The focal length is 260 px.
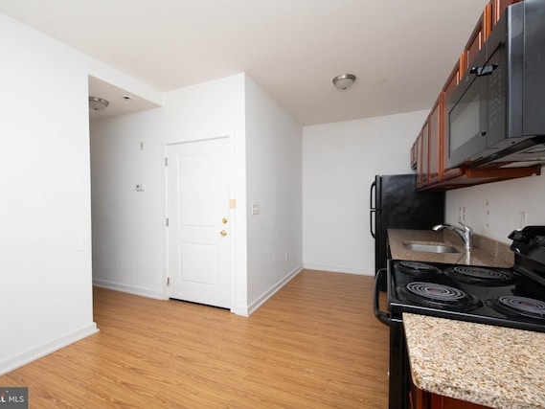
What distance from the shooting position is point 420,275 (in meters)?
1.35

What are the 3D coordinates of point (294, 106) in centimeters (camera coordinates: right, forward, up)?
(32, 374, 141)

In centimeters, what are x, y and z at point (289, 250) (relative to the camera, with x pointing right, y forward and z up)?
(27, 408, -73)

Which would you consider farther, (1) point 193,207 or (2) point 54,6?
(1) point 193,207

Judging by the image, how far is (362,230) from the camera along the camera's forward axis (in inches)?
170

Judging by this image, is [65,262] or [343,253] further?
[343,253]

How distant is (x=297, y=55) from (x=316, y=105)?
1332 mm

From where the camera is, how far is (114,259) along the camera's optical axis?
11.7 ft

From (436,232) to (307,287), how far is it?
1.82m

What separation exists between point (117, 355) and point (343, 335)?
6.35ft

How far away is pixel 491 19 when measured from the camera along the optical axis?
3.27 ft

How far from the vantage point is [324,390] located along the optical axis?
170 centimetres

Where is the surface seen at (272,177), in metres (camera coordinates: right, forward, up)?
(0.00, 3.44, 0.36)

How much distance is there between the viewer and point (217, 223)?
118 inches

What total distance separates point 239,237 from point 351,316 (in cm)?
146

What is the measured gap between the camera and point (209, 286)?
3.06m

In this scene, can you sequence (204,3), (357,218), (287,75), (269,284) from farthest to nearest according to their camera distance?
(357,218), (269,284), (287,75), (204,3)

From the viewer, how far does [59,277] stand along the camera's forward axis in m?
2.17

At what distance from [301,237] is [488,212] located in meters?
2.92

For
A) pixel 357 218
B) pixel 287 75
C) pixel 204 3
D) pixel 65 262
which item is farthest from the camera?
pixel 357 218

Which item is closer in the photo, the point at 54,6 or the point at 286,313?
the point at 54,6

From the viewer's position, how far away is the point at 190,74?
275 cm

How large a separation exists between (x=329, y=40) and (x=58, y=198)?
2.66 meters
